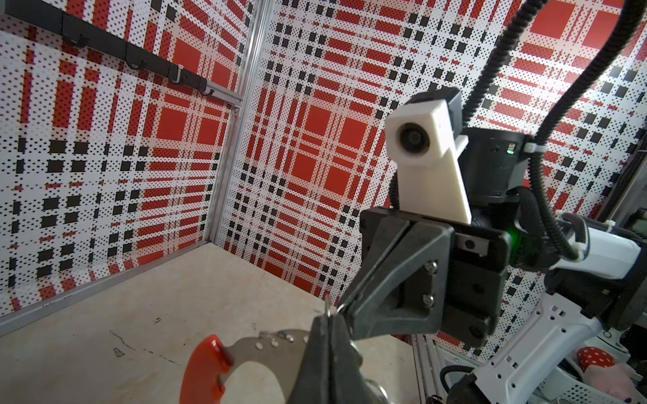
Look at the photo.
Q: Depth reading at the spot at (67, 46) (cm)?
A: 34.6
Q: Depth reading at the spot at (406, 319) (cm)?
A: 13.3
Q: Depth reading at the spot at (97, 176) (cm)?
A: 45.6
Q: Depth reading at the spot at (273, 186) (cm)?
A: 75.6
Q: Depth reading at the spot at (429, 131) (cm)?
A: 12.8
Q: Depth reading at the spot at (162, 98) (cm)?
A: 50.7
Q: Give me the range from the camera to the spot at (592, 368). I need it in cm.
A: 66.2
